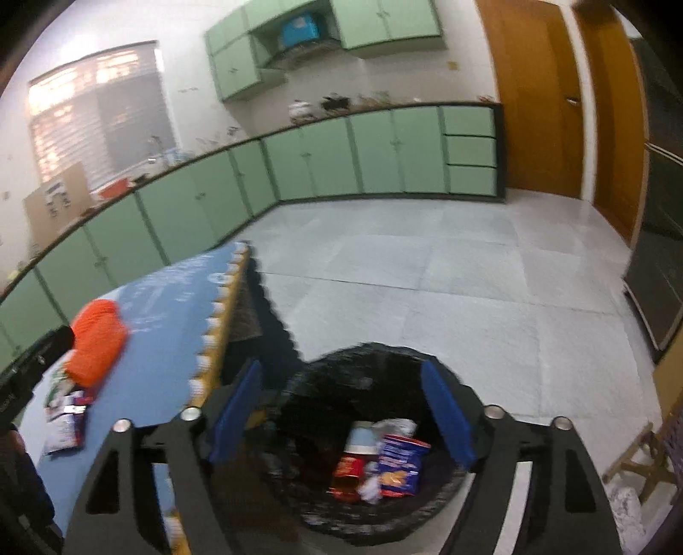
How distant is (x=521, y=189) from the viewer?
1.883 m

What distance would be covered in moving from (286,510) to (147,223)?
1.862 m

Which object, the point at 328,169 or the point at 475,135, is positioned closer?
the point at 475,135

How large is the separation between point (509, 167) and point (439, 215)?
110.2cm

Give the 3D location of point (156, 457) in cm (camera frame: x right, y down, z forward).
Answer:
(-6.5, 5.9, 6.1)

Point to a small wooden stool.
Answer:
(640, 461)

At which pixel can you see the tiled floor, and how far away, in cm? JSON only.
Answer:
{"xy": [427, 278], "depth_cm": 113.4}

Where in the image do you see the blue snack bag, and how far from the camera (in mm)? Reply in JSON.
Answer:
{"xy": [401, 465], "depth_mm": 421}

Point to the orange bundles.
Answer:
(96, 342)

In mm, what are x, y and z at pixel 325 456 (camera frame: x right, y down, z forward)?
(-31, 327, 447)

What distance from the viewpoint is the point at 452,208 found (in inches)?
67.25

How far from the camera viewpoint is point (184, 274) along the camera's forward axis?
43.6cm

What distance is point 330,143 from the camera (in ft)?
6.476

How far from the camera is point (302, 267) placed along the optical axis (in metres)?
1.430

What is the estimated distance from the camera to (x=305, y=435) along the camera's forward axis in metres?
0.439

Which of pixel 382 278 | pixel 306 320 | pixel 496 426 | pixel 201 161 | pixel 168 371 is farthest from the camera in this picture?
pixel 201 161

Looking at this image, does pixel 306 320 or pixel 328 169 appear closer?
pixel 306 320

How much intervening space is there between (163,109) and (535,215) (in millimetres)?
3305

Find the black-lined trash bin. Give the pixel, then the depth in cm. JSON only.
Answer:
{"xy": [363, 376], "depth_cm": 47.4}

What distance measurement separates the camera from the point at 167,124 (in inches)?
67.08

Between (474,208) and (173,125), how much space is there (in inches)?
109.20

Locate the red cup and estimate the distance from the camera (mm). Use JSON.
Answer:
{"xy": [348, 472], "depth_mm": 435}

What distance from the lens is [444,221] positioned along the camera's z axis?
61.48 inches
